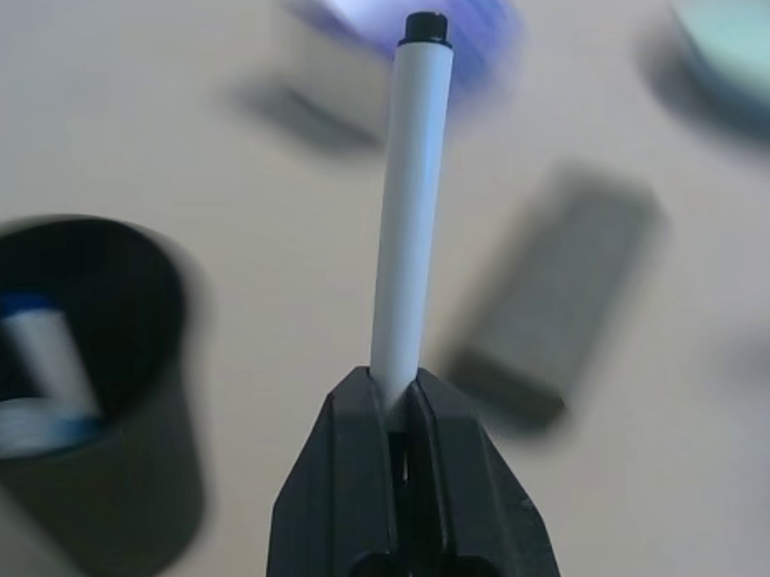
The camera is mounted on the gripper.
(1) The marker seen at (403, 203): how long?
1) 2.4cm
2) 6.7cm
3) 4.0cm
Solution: 2) 6.7cm
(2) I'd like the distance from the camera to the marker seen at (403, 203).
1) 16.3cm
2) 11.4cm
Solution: 2) 11.4cm
